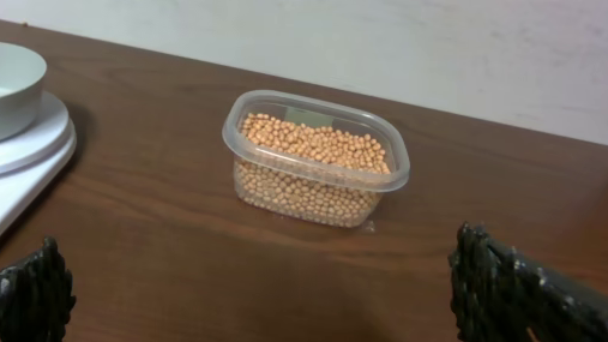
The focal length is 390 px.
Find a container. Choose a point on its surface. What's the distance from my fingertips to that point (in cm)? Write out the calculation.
Where the fingertips would meet: at (251, 278), depth ≈ 9.5 cm
Container: at (315, 191), depth ≈ 31.6 cm
Forward = object depth - fingertip depth = 31.6 - 9.5 = 22.1 cm
Right of the fingertips ≈ 5.2 cm
Down from the fingertips ≈ 1.0 cm
Distance = √(forward² + right² + down²) = √(22.1² + 5.2² + 1.0²) = 22.7 cm
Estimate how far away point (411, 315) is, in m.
0.28
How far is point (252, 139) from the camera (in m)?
0.34
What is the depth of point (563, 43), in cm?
54.7
